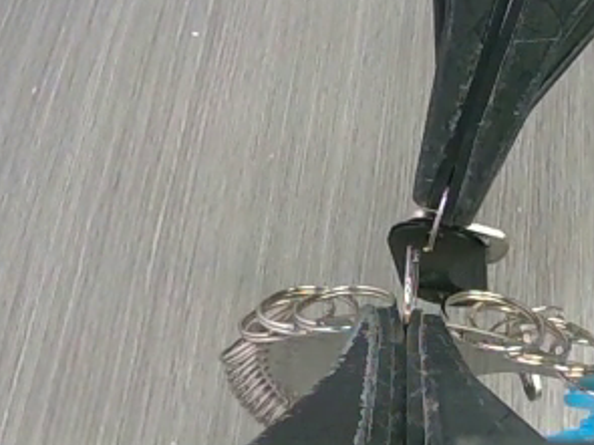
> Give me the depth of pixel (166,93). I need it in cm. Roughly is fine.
Its depth is about 43 cm.
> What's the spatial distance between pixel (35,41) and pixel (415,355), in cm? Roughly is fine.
Best guess: 40 cm.
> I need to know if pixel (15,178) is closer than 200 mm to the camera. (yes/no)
No
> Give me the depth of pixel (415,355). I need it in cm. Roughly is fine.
12 cm, roughly.
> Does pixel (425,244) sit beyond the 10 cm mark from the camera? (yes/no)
Yes
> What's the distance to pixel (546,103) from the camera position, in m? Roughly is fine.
Estimated at 0.39 m.
